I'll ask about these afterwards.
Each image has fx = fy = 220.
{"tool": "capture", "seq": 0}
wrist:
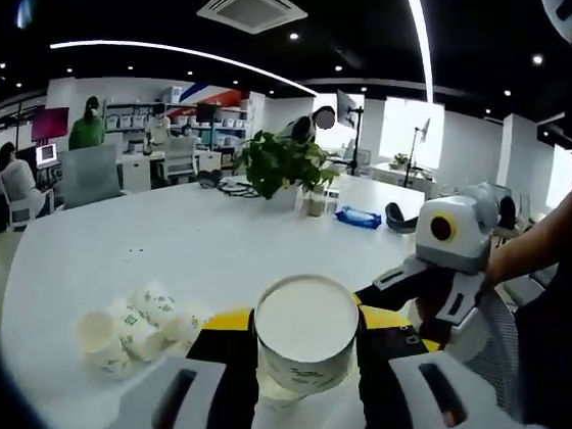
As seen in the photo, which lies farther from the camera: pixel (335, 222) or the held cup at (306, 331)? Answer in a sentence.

Measured from the camera, the farther of pixel (335, 222) and the held cup at (306, 331) is pixel (335, 222).

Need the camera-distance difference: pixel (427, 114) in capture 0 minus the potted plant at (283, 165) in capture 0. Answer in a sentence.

Subtracting the depth of the potted plant at (283, 165) in capture 0 from that of pixel (427, 114) in capture 0 gives 336.6 centimeters.

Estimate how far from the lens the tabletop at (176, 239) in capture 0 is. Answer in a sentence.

The distance between the camera and the tabletop at (176, 239) in capture 0 comes out to 56.0 centimeters.

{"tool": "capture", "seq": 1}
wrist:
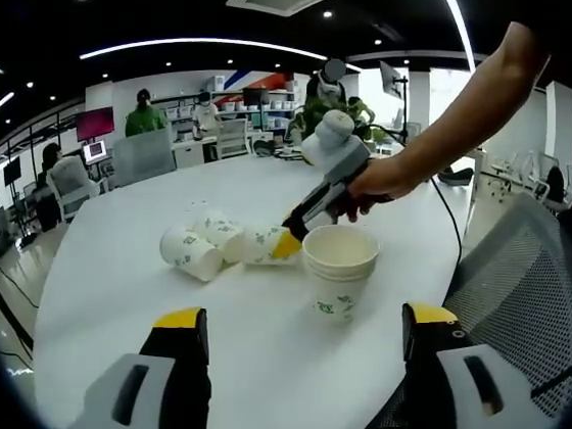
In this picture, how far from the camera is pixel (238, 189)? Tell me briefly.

Looking through the camera, pixel (238, 189) is about 67.7 centimeters away.

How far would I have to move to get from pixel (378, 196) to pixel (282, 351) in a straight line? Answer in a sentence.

The direct distance between pixel (378, 196) and pixel (282, 351) works out to 23.2 centimeters.

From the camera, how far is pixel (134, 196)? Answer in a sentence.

Seen from the camera, pixel (134, 196) lies at a depth of 70.4 centimeters.

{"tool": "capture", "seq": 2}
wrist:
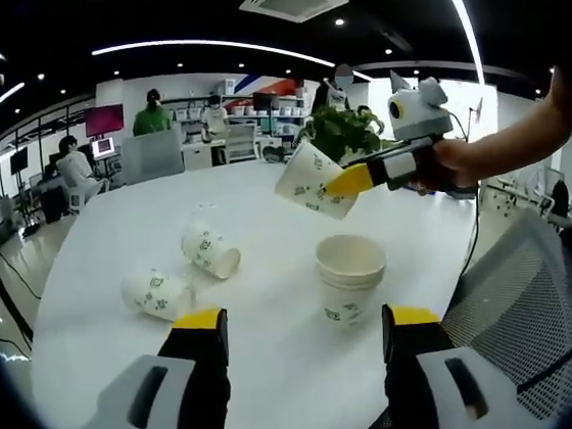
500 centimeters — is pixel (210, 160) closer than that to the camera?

Yes

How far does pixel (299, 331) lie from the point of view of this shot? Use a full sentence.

The distance between the camera and pixel (299, 331) comes out to 22.9 centimeters.

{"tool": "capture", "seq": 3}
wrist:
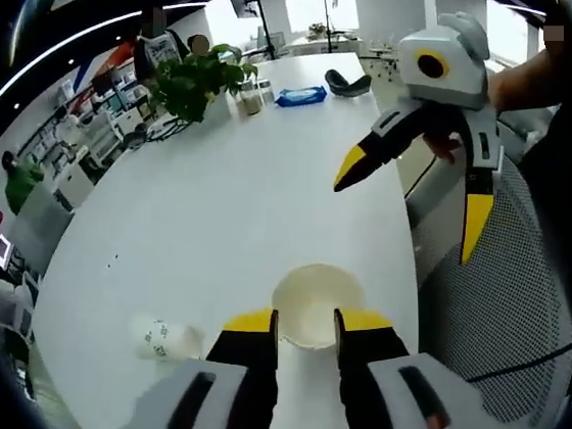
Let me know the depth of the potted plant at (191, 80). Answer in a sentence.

The picture puts the potted plant at (191, 80) at a depth of 51.5 centimeters.

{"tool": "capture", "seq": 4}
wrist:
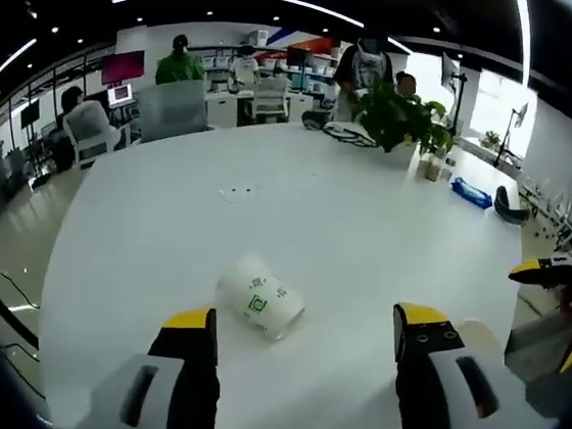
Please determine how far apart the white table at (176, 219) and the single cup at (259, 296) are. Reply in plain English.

Straight-line distance, the white table at (176, 219) to the single cup at (259, 296): 27.0 centimeters.

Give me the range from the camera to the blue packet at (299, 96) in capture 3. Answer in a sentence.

The camera depth at the blue packet at (299, 96) in capture 3 is 66.0 centimeters.

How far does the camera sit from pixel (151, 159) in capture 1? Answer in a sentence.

Pixel (151, 159) in capture 1 has a depth from the camera of 128.4 centimeters.

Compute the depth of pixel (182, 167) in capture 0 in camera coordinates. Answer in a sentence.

Measured from the camera, pixel (182, 167) in capture 0 is 271.9 centimeters away.

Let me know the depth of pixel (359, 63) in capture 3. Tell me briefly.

Pixel (359, 63) in capture 3 is at a depth of 101.3 centimeters.

